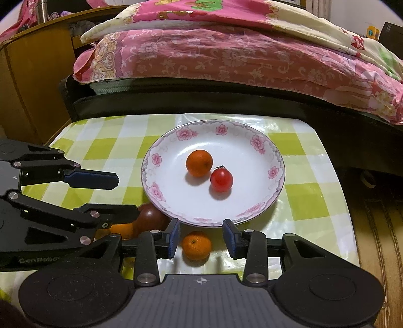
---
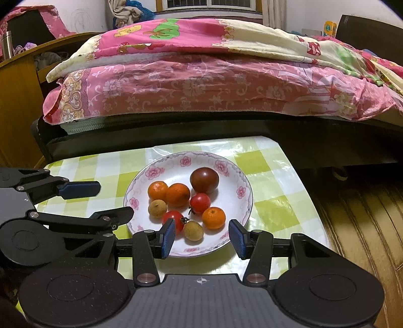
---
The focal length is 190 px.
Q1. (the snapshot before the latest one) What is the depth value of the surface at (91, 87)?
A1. about 36.6 cm

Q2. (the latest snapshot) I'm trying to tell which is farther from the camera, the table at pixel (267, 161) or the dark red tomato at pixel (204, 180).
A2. the table

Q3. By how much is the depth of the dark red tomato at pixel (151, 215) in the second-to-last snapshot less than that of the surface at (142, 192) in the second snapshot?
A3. 9.5 cm

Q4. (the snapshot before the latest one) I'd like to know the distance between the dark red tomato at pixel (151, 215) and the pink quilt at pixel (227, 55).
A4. about 28.4 cm

